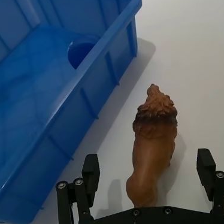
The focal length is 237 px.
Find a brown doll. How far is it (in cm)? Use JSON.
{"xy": [153, 153], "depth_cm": 16.6}
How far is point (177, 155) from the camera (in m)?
0.216
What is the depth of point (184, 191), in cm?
19.8
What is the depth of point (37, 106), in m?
0.256
